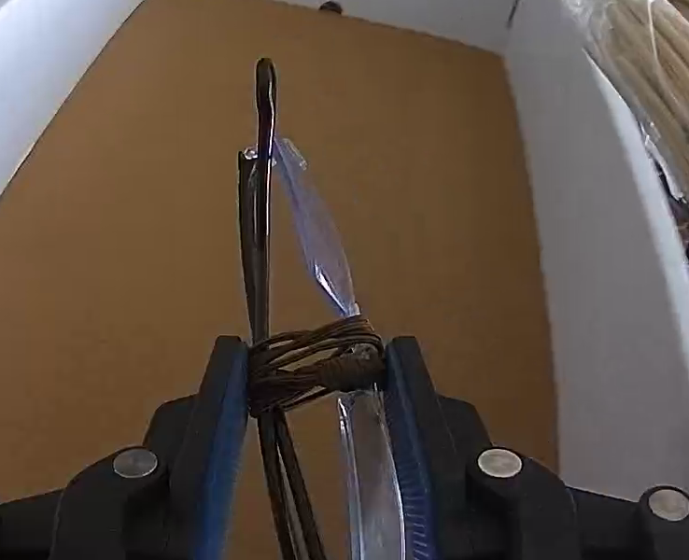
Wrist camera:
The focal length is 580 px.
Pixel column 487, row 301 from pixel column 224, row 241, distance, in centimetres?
13.4

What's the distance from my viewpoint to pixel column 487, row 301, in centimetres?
28.5

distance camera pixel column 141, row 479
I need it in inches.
3.1

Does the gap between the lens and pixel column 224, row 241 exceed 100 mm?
yes

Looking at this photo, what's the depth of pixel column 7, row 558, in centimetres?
6.6

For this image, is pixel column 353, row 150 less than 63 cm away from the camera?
yes

